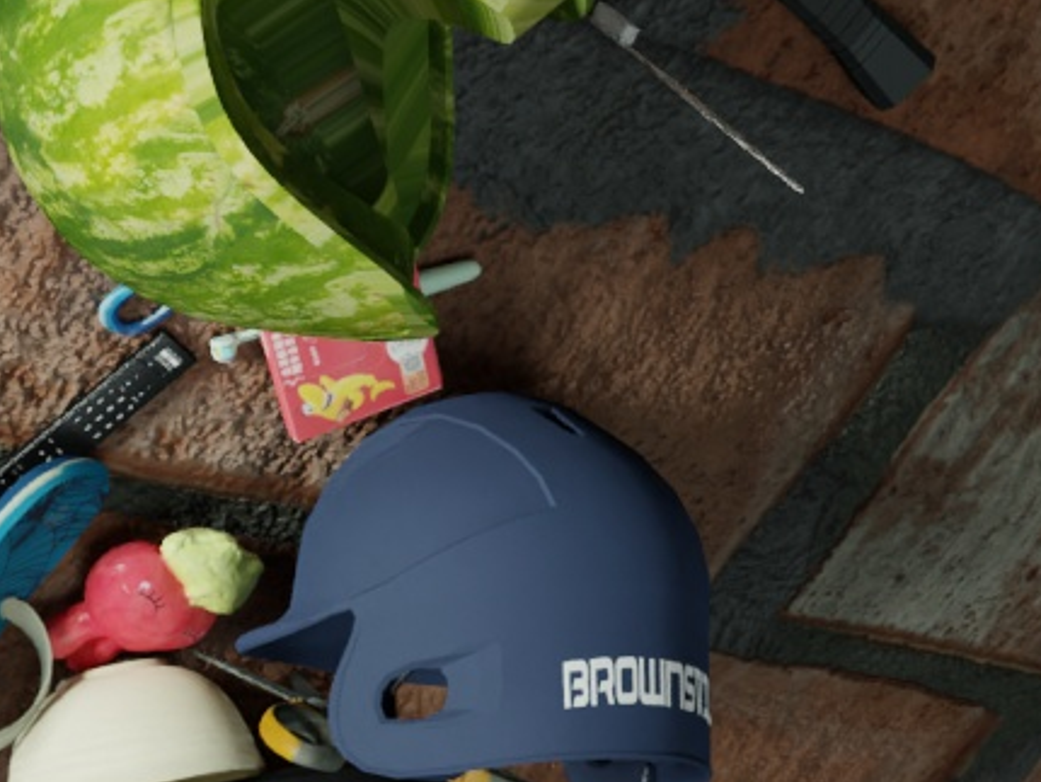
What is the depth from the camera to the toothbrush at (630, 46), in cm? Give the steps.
Edges: (593, 7), (805, 188)
True span parallel to the image plane ≈ 13.6 cm
Span in pixels = √((805 − 593)² + (188 − 7)²) = 279 px
Focal length ≈ 2220 px
Distance from the camera = focal length × true span / span in pixels = 2220 × 13.6 / 279 = 108.2 cm
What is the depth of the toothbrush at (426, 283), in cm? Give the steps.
Edges: (208, 353), (480, 267)
True span parallel to the image plane ≈ 15.5 cm
Span in pixels = √((480 − 208)² + (353 − 267)²) = 285 px
Distance from the camera = focal length × true span / span in pixels = 2220 × 15.5 / 285 = 120.7 cm
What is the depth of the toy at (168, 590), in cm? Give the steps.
Edges: (47, 621), (263, 569)
True span parallel to the image plane ≈ 12.6 cm
Span in pixels = √((263 − 47)² + (621 − 569)²) = 222 px
Distance from the camera = focal length × true span / span in pixels = 2220 × 12.6 / 222 = 126.0 cm
